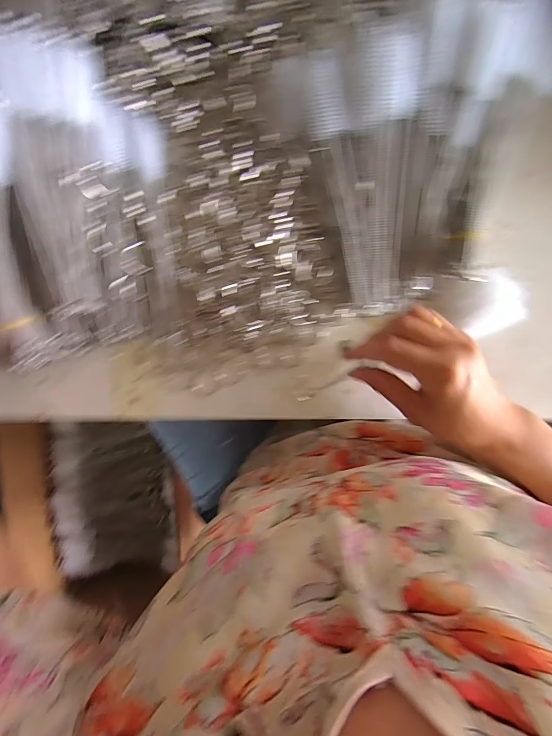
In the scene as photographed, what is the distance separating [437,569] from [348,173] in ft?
0.93

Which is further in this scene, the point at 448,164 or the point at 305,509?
the point at 448,164

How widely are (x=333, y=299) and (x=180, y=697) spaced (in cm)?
28.4

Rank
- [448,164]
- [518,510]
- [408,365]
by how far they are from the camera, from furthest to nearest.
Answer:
[448,164], [408,365], [518,510]

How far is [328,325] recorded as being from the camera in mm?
338

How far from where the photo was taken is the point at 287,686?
0.16m

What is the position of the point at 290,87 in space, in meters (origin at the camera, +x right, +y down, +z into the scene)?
(0.012, -0.224, 0.293)

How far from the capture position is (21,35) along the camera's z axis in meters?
0.26

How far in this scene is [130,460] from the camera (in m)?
0.87

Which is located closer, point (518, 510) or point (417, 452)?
point (518, 510)

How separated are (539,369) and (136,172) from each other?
1.334ft

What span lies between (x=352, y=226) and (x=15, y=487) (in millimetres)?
756

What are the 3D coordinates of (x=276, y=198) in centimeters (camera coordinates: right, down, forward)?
(0.1, -14.6, 31.7)

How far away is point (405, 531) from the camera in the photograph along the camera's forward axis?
19.8cm

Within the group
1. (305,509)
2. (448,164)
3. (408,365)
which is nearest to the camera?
(305,509)

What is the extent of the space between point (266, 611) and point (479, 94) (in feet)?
1.23

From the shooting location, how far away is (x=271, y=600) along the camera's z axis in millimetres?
195

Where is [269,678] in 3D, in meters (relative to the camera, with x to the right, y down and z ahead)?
(-0.003, 0.140, 0.165)

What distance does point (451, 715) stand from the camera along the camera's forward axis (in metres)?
0.13

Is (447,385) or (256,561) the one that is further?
(447,385)

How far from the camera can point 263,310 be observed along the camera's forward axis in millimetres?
322

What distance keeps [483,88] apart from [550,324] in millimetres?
204

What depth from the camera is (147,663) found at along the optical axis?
203 mm
